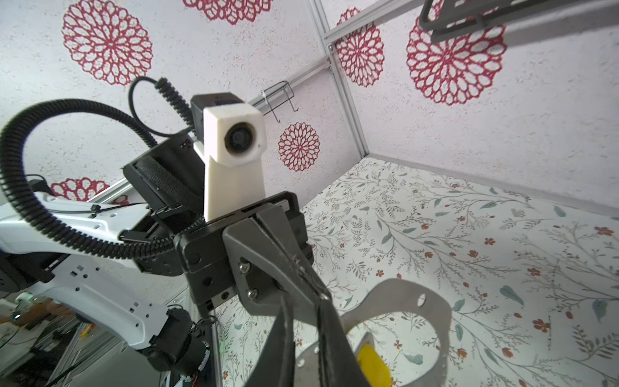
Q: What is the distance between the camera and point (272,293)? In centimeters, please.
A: about 15.6 centimeters
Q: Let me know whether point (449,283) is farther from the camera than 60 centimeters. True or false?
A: false
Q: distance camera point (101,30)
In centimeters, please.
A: about 50.8 centimeters
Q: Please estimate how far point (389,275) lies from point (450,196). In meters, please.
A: about 0.250 meters
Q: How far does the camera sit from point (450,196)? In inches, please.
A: about 21.0 inches
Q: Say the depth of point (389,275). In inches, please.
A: about 17.7 inches
